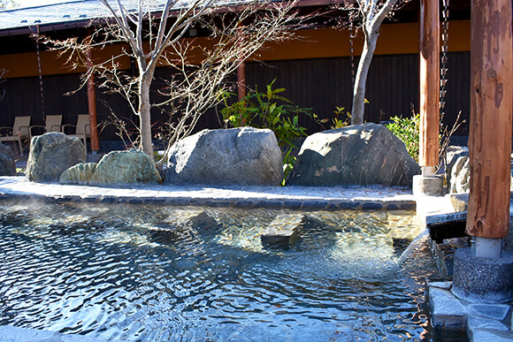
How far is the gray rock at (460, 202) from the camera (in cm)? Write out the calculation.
Endpoints: (449, 198), (468, 198)
Actual span ≈ 15.7 cm
Span in pixels = 468 − 449 = 19 px
Focal length ≈ 480 px
Distance = focal length × actual span ÷ span in pixels = 480 × 15.7 ÷ 19 = 396.6 cm
